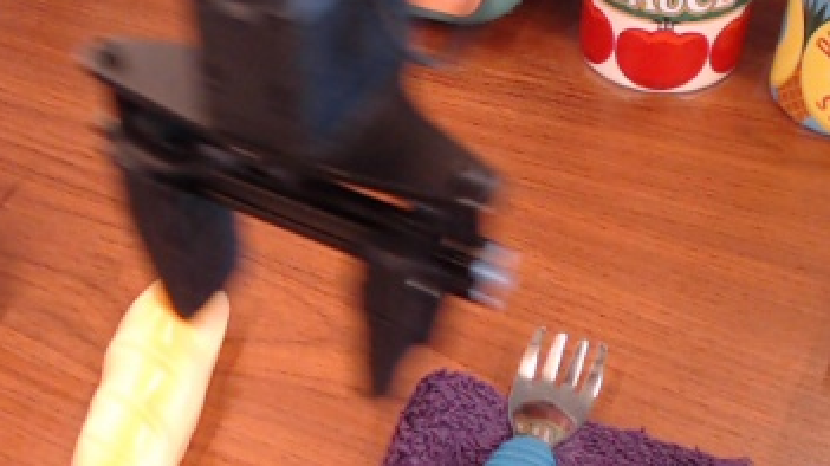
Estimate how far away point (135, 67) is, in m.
0.317
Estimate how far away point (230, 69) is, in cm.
28.6
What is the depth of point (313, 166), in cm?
29.1
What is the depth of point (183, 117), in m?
0.306
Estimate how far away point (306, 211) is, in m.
0.312
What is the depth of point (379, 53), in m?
0.297
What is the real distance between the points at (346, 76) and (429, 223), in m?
0.034
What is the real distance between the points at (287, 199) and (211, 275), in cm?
4.7
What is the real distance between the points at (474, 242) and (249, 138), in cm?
5.1
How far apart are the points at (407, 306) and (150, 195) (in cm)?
6.7
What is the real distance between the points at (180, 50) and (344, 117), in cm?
4.9
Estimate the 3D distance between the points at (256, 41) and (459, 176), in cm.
4.8
